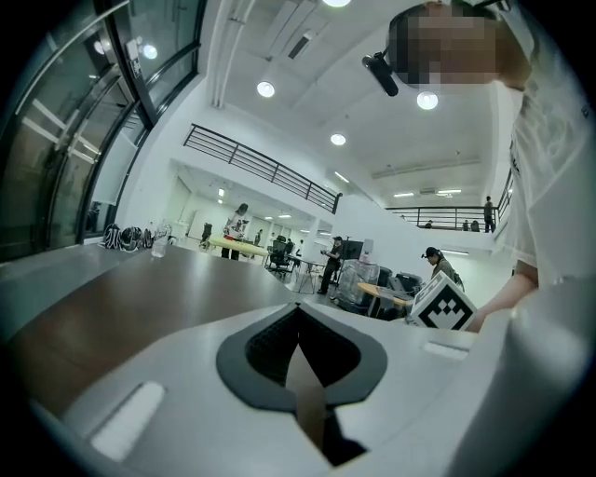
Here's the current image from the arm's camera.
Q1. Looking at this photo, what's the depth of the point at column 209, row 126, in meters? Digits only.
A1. 3.185

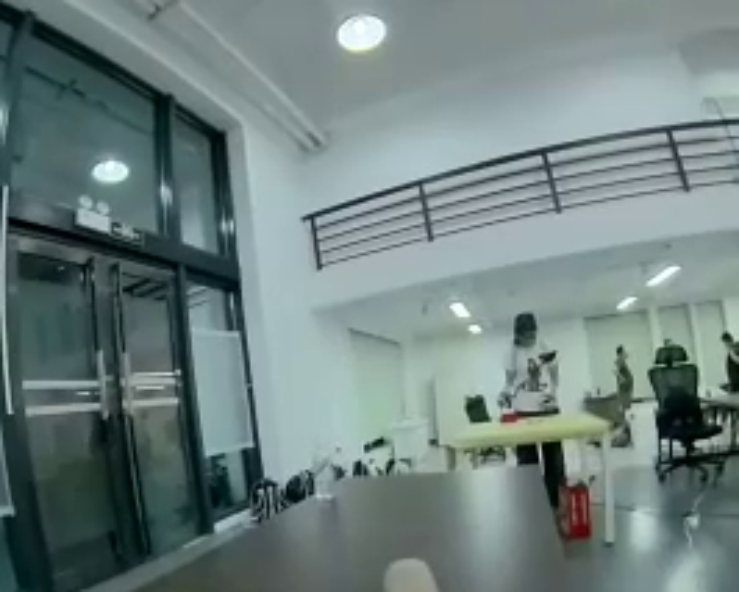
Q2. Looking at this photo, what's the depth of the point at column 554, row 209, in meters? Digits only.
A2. 4.719

